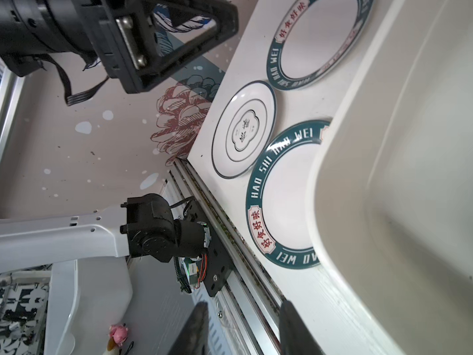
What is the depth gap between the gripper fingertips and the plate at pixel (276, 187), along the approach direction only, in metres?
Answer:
0.235 metres.
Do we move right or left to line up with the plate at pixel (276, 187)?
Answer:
I'd say right.
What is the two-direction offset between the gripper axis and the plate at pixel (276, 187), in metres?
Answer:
Go 0.053 metres to the right and 0.069 metres down.
